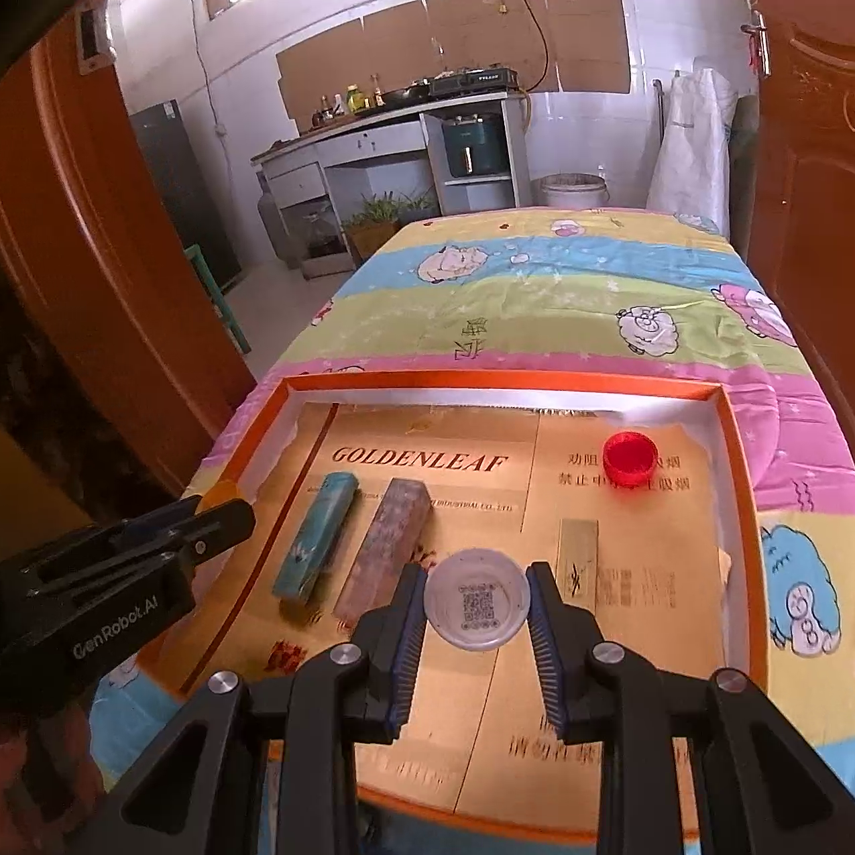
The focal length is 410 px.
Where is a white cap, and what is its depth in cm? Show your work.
Position in the image: (477, 597)
Edge pixels: (476, 548), (476, 650)
Size in pixels = 650 - 548 = 102 px
Actual size ≈ 3.0 cm
Depth = focal length × actual size / size in pixels = 410 × 3.0 / 102 = 12.1 cm
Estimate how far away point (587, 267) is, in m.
0.38
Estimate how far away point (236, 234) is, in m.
2.10
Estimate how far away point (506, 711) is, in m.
0.15
